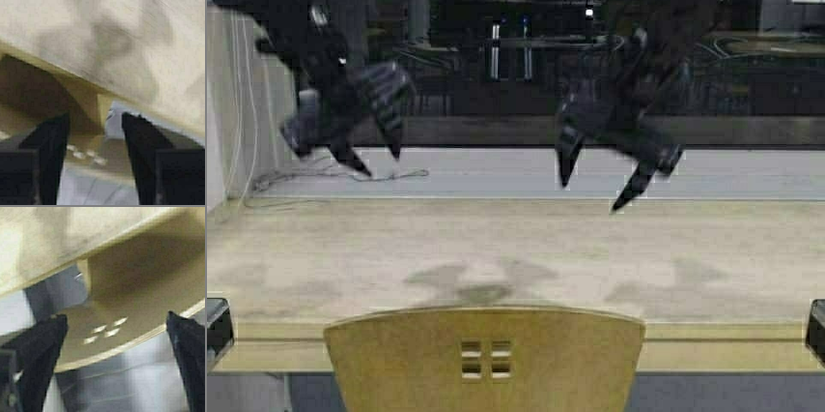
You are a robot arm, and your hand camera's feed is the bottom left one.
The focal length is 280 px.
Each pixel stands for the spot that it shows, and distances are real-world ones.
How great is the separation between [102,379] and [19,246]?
37.20 inches

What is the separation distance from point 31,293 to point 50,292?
86 mm

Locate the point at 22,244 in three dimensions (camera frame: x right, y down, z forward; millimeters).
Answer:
(-123, -101, 436)

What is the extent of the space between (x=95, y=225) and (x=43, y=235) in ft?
0.285

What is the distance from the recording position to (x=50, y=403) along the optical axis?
121.1cm

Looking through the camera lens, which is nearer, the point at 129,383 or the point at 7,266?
the point at 7,266

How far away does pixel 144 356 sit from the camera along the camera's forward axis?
1.175 metres

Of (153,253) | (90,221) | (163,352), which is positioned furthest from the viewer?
(163,352)

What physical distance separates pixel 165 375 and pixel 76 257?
2.895ft

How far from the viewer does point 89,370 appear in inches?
51.01

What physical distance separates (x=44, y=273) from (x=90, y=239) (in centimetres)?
9.5

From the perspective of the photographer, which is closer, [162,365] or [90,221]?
[90,221]

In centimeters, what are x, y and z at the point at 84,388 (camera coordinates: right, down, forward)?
(-8.5, 37.4, 132.4)

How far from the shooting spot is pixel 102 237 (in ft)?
1.242

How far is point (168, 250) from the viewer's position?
630 millimetres

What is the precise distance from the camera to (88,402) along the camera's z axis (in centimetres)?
132.9

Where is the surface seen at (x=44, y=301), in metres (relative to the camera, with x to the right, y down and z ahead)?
(-0.271, -0.037, 1.313)

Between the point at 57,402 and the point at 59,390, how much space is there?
0.195 feet

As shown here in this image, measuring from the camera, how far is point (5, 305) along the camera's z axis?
43.69 inches

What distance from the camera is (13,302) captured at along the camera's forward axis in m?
1.149

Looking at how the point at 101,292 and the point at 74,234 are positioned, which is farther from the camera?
the point at 101,292

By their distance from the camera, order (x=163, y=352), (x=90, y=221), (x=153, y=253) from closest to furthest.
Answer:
(x=90, y=221), (x=153, y=253), (x=163, y=352)

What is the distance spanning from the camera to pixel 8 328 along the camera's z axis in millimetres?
1099
